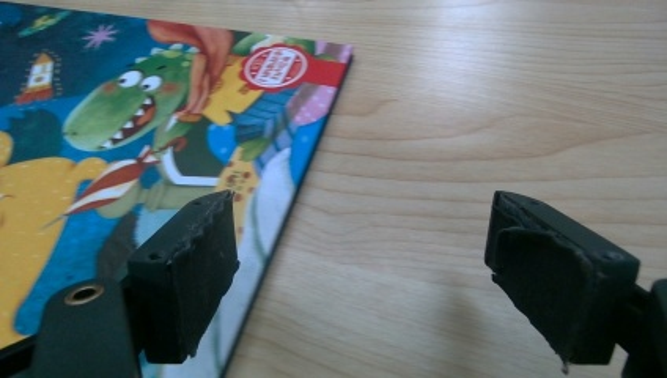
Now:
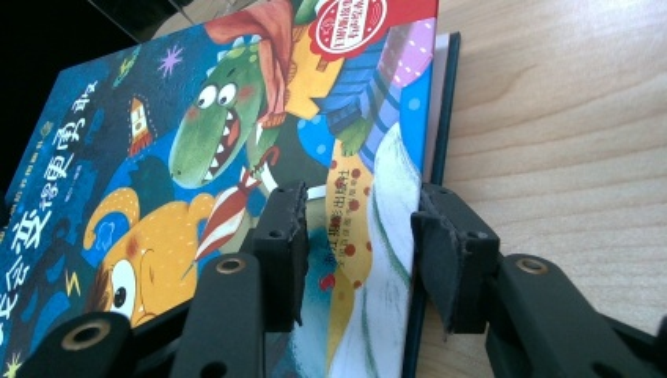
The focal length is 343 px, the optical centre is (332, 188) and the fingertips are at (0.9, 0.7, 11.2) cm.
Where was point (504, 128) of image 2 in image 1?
[364, 140]
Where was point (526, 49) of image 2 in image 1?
[392, 85]
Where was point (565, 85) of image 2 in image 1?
[411, 122]
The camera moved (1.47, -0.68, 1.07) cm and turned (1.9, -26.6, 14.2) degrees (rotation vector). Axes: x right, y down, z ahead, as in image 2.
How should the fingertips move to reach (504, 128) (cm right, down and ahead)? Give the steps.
In image 1: (364, 140)
Lens distortion: small
With the camera's turn undone = (364, 140) rotated by (-1.9, 26.6, -14.2) degrees = (528, 115)
Shift in x = 528 − 504 = 24 px
Pixels from centre = 528 − 332 = 196 px
Depth = (focal length × move right − pixels from centre × move ahead) / shift = (343 × 1.47 − 196 × 1.07) / 24 = (504.21 − 209.72) / 24 = 294.49 / 24 = 12.3 cm
Right of the camera = (x − centre x) × depth / focal length = (504 − 332) × 12.3 / 343 = 6.2 cm
Down from the camera = (y − centre y) × depth / focal length = (128 − 188) × 12.3 / 343 = -2.2 cm
Offset = (right, down, depth) − fingertips = (6.2, -2.2, 12.3) − (0.9, 0.7, 11.2) = (5.3, -2.9, 1.1) cm
If I closed now, would that point be between the fingertips? no
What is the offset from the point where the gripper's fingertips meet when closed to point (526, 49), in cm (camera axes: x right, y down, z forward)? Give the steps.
In image 1: (392, 85)
Lens distortion: small
With the camera's turn undone = (392, 85) rotated by (-1.9, 26.6, -14.2) degrees = (547, 42)
Shift in x = 547 − 526 = 21 px
Pixels from centre = 547 − 332 = 215 px
Depth = (focal length × move right − pixels from centre × move ahead) / shift = (343 × 1.47 − 215 × 1.07) / 21 = (504.21 − 230.05) / 21 = 274.16 / 21 = 13.1 cm
Right of the camera = (x − centre x) × depth / focal length = (526 − 332) × 13.1 / 343 = 7.4 cm
Down from the camera = (y − centre y) × depth / focal length = (49 − 188) × 13.1 / 343 = -5.3 cm
Offset = (right, down, depth) − fingertips = (7.4, -5.3, 13.1) − (0.9, 0.7, 11.2) = (6.5, -6.0, 1.9) cm
If I closed now, would that point be between the fingertips? no
